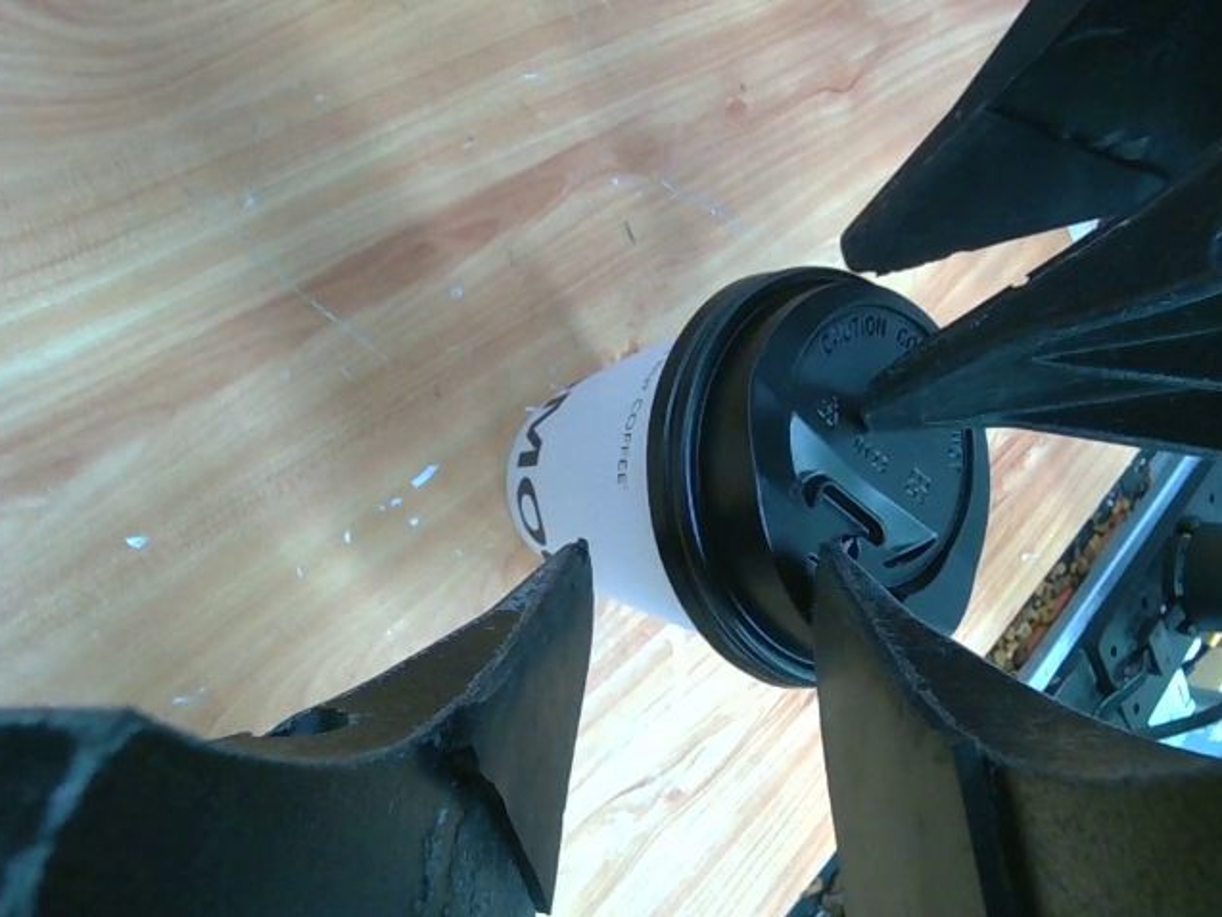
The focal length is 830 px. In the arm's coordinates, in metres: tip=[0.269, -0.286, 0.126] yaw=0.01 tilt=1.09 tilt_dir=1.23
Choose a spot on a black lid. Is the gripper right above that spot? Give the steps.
Black lid: at (775, 480)
Going straight down, the gripper lands at: (683, 564)
Offset right in the image ≈ 0.013 m
Offset up in the image ≈ 0.016 m
Image right, in the arm's axes = (cos(yaw), sin(yaw)) = (cos(0.01), sin(0.01)) = (1.000, 0.010)
Image up, in the arm's axes = (-sin(yaw), cos(yaw)) = (-0.010, 1.000)
Move = offset right × image right + offset up × image up = 0.013 × (1.000, 0.010) + 0.016 × (-0.010, 1.000) = (0.013, 0.016) m
Target = tip + move = (0.269, -0.286) + (0.013, 0.016) = (0.282, -0.270) m
Distance to move = √(0.013² + 0.016²) = 0.021 m
Lined up (within 0.02 m)? 0.021 ≥ 0.02, so no
